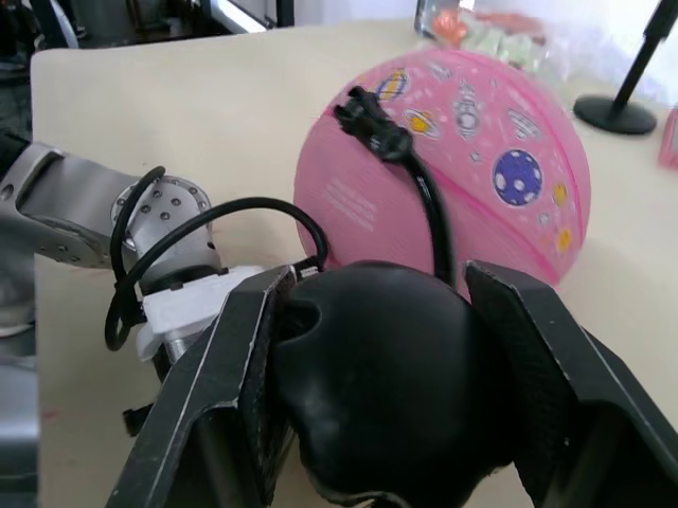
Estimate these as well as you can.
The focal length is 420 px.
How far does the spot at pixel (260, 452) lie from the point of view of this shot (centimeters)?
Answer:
It's roughly 6.3 centimeters from the lens.
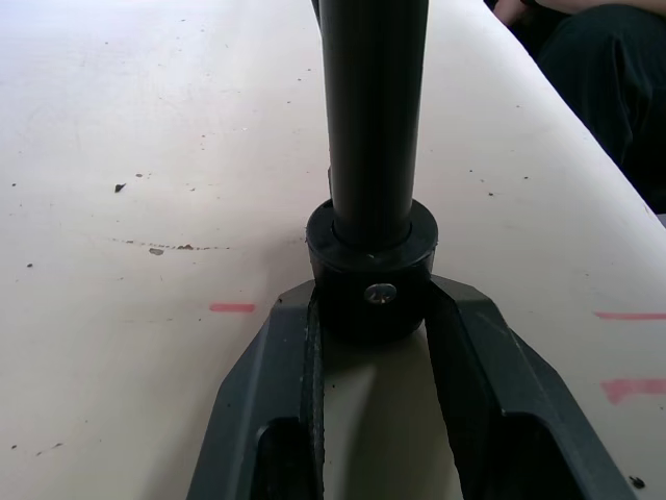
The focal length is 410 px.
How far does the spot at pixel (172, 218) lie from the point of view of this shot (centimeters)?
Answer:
It's roughly 13.0 centimeters from the lens.
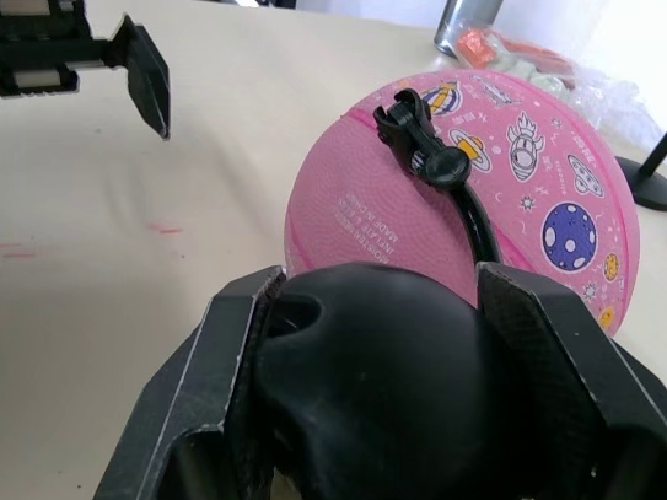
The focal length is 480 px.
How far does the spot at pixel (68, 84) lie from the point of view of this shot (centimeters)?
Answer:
It's roughly 25.8 centimeters from the lens.
